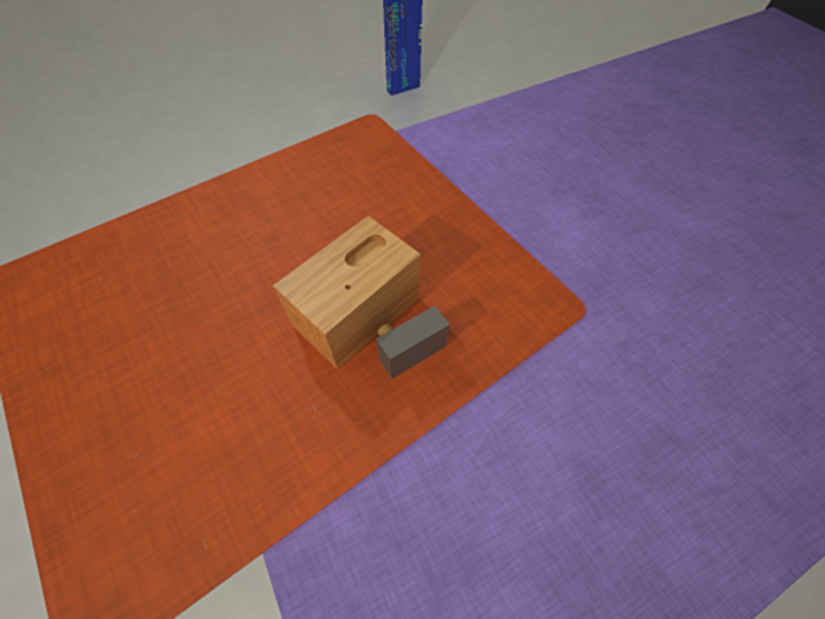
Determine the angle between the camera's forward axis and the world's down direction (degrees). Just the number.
31
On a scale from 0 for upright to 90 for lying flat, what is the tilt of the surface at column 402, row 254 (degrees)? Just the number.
90
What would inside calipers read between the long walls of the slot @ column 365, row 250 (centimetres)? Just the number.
2.0
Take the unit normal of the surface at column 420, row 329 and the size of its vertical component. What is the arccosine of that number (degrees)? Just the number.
0
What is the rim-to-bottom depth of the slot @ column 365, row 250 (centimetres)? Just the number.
0.9
